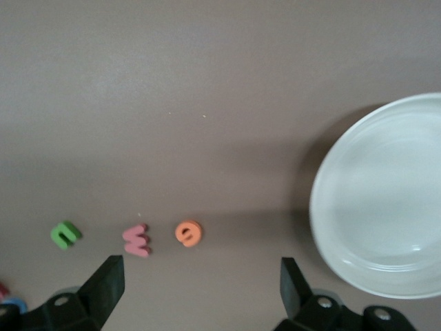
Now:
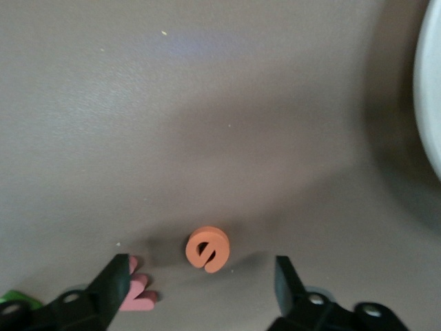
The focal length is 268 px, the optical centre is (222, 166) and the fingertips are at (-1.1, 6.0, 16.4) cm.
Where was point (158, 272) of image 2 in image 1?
[155, 237]
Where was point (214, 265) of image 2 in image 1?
[189, 243]
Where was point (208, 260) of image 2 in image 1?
[186, 239]
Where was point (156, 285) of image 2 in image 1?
[152, 244]
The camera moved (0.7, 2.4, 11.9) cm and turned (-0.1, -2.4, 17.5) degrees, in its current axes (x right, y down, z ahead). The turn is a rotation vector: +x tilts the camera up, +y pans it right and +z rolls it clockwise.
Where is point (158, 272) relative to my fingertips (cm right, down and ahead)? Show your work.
Same point in image 1: (155, 237)
Lens distortion: small
Corrected for the turn = (155, 237) rotated by (0.1, 2.4, -17.5) degrees = (191, 251)
Disparity in x = 191 - 158 = 33 px
Pixels from centre = 191 - 222 = -31 px
Depth = (focal length * move right - pixels from centre * move ahead) / disparity = (268 * 0.7 - (-31) * 11.9) / 33 = (187.6 - (-368.9)) / 33 = 556.5 / 33 = 16.9 cm
Right of the camera = (x - centre x) * depth / focal length = (158 - 222) * 16.9 / 268 = -4.0 cm
Down from the camera = (y - centre y) * depth / focal length = (272 - 166) * 16.9 / 268 = 6.7 cm
Offset = (right, down, depth) - fingertips = (-4.0, 6.7, 16.9) - (-1.1, 6.0, 16.4) = (-2.9, 0.7, 0.5) cm
Between the fingers? maybe
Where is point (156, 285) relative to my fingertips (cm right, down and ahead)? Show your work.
Same point in image 1: (152, 244)
Lens distortion: small
Corrected for the turn = (152, 244) rotated by (0.1, 2.4, -17.5) degrees = (190, 258)
Disparity in x = 190 - 156 = 34 px
Pixels from centre = 190 - 222 = -32 px
Depth = (focal length * move right - pixels from centre * move ahead) / disparity = (268 * 0.7 - (-32) * 11.9) / 34 = (187.6 - (-380.8)) / 34 = 568.4 / 34 = 16.7 cm
Right of the camera = (x - centre x) * depth / focal length = (156 - 222) * 16.7 / 268 = -4.1 cm
Down from the camera = (y - centre y) * depth / focal length = (285 - 166) * 16.7 / 268 = 7.4 cm
Offset = (right, down, depth) - fingertips = (-4.1, 7.4, 16.7) - (-1.1, 6.0, 16.4) = (-3.0, 1.4, 0.3) cm
Between the fingers? maybe
